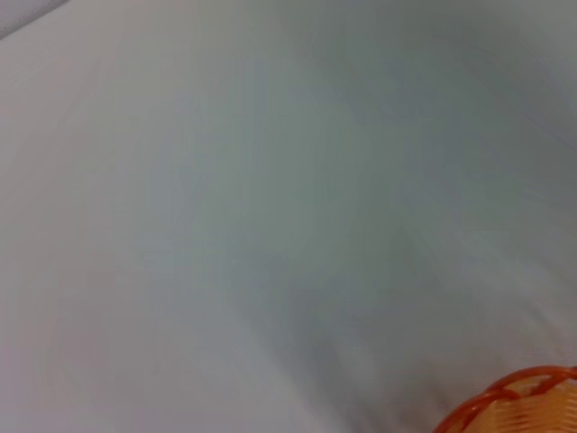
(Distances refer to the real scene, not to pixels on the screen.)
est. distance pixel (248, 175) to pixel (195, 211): 0.028 m
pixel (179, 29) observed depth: 0.265 m
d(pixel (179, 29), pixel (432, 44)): 0.122 m
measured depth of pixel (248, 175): 0.242 m
